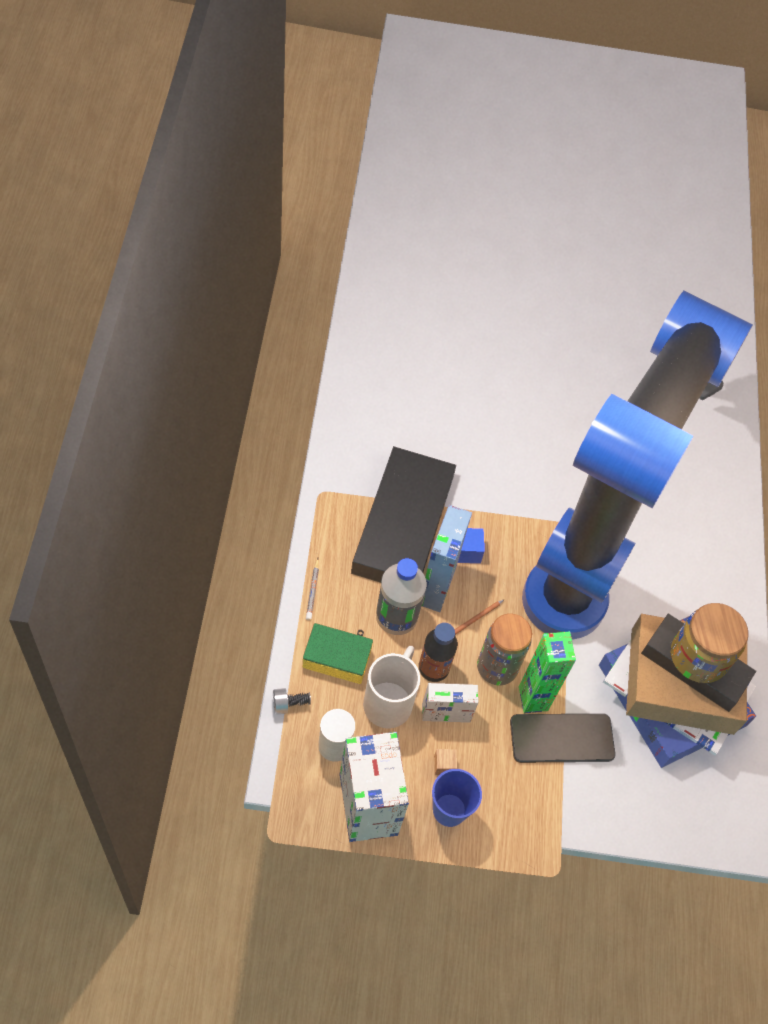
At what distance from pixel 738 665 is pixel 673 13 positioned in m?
2.486

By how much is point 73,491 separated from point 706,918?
1784mm

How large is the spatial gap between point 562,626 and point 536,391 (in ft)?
1.557

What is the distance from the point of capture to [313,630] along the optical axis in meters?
1.895

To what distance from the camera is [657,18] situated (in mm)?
3640

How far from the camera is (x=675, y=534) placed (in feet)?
6.834

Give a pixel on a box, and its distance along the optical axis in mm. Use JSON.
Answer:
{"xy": [403, 513], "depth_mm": 2008}

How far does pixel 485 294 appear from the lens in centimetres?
230.9

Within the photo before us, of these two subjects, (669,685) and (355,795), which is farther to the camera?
(669,685)

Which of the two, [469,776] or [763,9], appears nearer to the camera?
[469,776]

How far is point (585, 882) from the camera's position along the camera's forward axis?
102.70 inches

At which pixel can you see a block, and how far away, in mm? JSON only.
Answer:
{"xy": [472, 546], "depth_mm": 1989}

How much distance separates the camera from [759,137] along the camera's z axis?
3.790 metres

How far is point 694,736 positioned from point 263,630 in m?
1.232

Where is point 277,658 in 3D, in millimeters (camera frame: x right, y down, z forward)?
(-163, 225, 1910)

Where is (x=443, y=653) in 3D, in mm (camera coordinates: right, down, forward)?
(87, 208, 1828)

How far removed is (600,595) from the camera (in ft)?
5.989

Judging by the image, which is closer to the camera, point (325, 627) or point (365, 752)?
point (365, 752)

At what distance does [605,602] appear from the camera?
6.453ft
